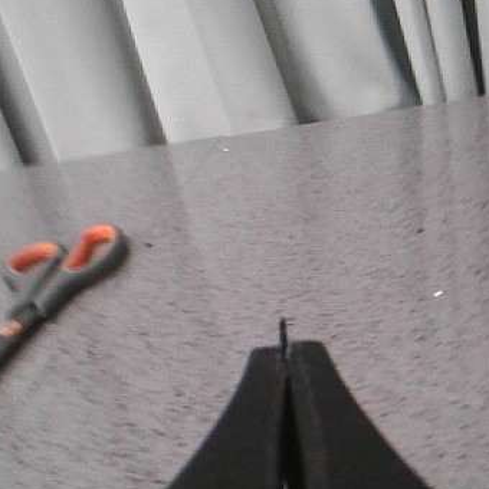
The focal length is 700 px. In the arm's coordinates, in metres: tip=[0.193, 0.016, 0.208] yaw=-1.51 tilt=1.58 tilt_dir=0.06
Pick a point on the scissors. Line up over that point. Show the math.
Scissors: pixel (46, 273)
Going straight down, the gripper lands: below the image
Error right in the image ≈ -0.167 m
Error up in the image ≈ 0.279 m
Image right, in the arm's axes = (cos(yaw), sin(yaw)) = (cos(-1.51), sin(-1.51)) = (0.061, -0.998)
Image up, in the arm's axes = (-sin(yaw), cos(yaw)) = (0.998, 0.061)
Move = error right * image right + error up * image up = -0.167 * (0.061, -0.998) + 0.279 * (0.998, 0.061) = (0.268, 0.184) m
New position = tip + move = (0.193, 0.016) + (0.268, 0.184) = (0.461, 0.200) m
Length of the move = sqrt(0.268^2 + 0.184^2) = 0.325 m
Lined up before moving (within 0.02 m)? 0.325 >= 0.02, so no
